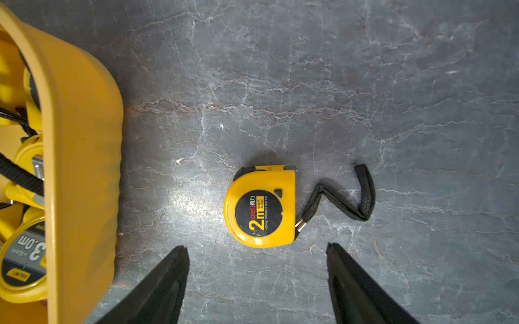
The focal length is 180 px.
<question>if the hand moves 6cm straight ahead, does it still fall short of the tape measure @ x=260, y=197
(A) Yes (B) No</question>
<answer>B</answer>
